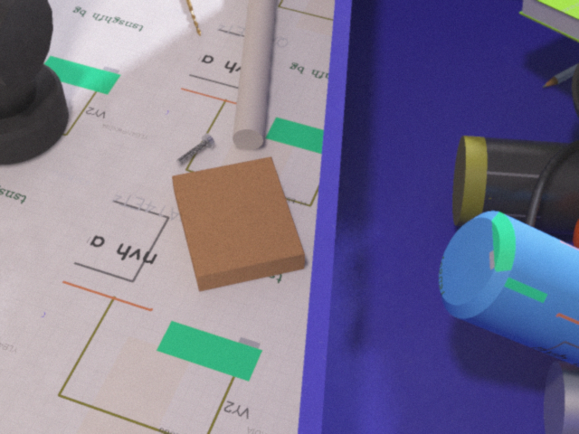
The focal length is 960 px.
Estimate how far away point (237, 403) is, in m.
0.645
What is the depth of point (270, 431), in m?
0.633
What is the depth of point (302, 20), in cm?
88.3
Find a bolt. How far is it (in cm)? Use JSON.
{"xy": [204, 143], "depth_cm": 77.8}
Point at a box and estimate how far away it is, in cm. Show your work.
Position in the image: (237, 223)
Endpoints: (184, 234), (290, 211)
Size in pixels = sqrt((290 - 184)^2 + (234 - 211)^2) = 108 px
Physical size ≈ 8.0 cm
Depth = focal length * physical size / size in pixels = 960 * 8.0 / 108 = 71.1 cm
